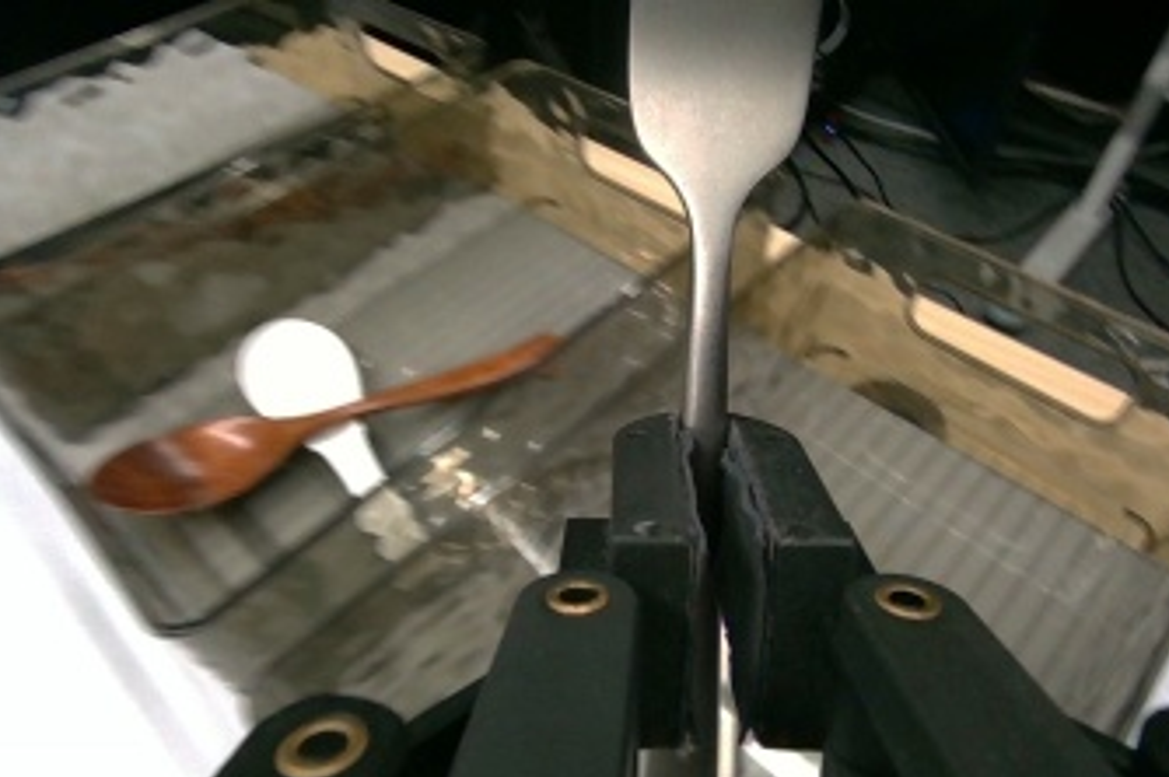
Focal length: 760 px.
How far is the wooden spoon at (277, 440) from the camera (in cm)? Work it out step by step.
Physical size ≈ 17.6 cm
Opposite edges: (100, 499), (555, 348)
Size in pixels = √((555 − 100)² + (499 − 348)²) = 479 px
Depth = focal length × physical size ÷ size in pixels = 760 × 17.6 ÷ 479 = 27.9 cm
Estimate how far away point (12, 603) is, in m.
0.273
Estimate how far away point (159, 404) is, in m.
0.328
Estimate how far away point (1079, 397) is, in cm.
27.2
